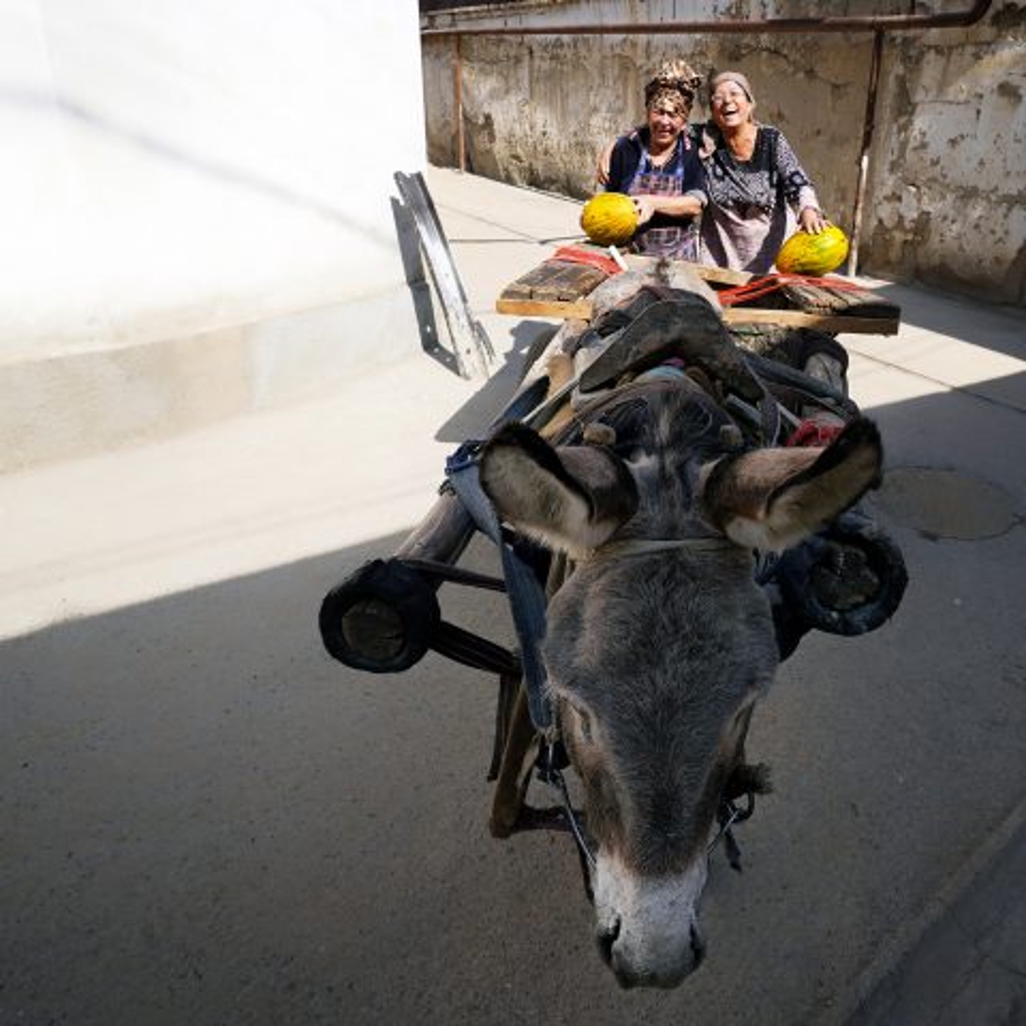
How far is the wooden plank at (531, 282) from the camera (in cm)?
392.2
